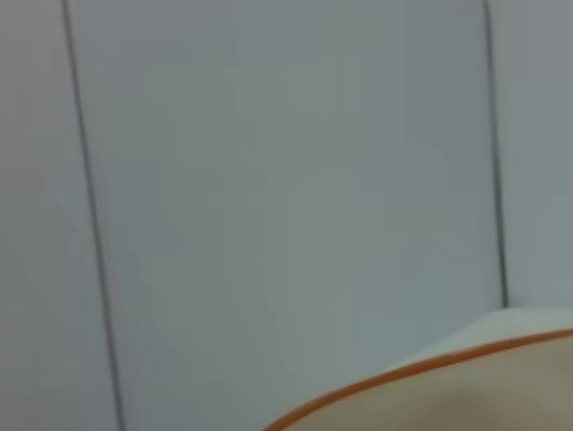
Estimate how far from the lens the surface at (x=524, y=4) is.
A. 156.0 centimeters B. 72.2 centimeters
B
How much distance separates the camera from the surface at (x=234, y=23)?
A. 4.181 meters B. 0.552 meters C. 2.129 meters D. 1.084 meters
B
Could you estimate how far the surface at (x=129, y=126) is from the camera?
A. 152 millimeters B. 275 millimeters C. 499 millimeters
C
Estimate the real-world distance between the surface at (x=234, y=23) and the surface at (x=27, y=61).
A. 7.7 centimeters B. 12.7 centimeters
B
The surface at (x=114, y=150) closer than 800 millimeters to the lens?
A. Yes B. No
A
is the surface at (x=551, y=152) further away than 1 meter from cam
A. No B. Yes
A
